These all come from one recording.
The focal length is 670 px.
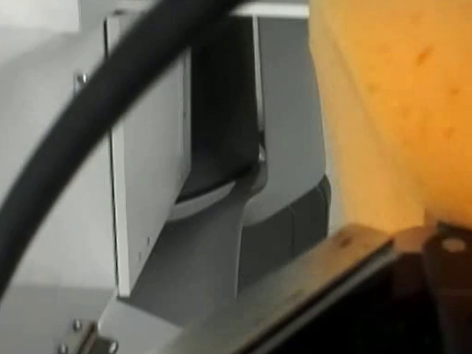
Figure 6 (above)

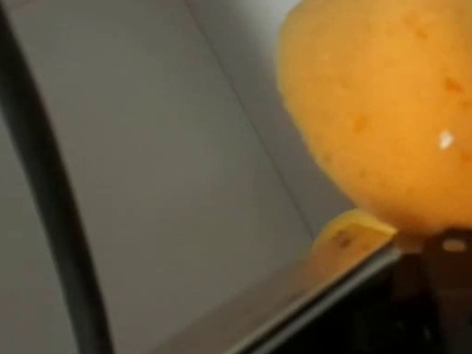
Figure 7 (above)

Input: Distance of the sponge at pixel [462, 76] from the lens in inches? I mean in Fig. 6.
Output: 5.1 inches
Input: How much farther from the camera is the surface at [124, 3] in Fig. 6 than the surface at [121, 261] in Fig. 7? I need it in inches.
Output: 4.8 inches
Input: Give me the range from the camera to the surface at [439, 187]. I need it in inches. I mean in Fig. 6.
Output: 5.3 inches
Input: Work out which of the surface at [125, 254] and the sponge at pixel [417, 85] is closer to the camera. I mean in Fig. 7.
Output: the sponge at pixel [417, 85]
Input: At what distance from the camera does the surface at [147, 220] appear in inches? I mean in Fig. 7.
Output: 16.7 inches
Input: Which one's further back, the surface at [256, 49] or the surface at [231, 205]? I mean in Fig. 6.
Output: the surface at [231, 205]
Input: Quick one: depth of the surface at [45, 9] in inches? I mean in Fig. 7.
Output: 15.6 inches
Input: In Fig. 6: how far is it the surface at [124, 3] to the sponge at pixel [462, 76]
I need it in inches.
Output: 17.6 inches
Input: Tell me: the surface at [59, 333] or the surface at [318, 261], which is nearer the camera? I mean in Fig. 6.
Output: the surface at [318, 261]
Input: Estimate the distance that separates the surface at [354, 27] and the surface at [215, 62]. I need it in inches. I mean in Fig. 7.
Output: 11.8 inches
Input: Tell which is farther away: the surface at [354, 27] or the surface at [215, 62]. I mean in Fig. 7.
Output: the surface at [215, 62]
